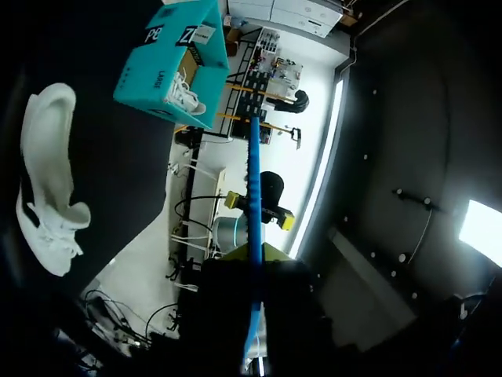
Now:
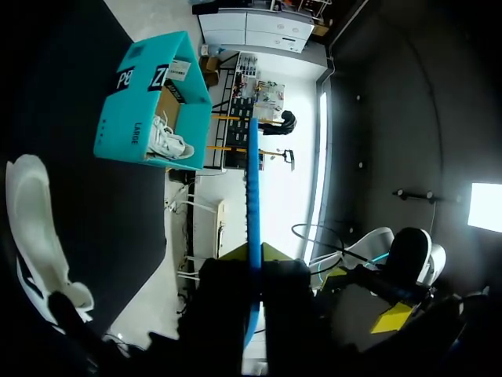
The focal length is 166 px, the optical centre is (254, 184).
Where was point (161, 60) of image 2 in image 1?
[190, 22]
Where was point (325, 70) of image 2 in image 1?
[346, 59]
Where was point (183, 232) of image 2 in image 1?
[181, 195]
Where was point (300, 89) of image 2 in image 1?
[317, 72]
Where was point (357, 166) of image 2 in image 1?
[361, 157]
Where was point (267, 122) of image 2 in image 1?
[279, 98]
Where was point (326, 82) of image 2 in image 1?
[345, 70]
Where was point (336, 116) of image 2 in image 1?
[350, 105]
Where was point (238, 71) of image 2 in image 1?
[258, 45]
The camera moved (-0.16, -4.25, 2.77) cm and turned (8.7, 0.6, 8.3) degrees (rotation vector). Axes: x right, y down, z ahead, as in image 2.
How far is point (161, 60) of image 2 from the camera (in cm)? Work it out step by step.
Same point in image 1: (190, 22)
Lens distortion: too large to triangulate
Estimated depth ≈ 20.7 cm
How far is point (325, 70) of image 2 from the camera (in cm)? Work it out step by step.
Same point in image 1: (346, 59)
Lens distortion: too large to triangulate
Estimated depth ≈ 275.5 cm
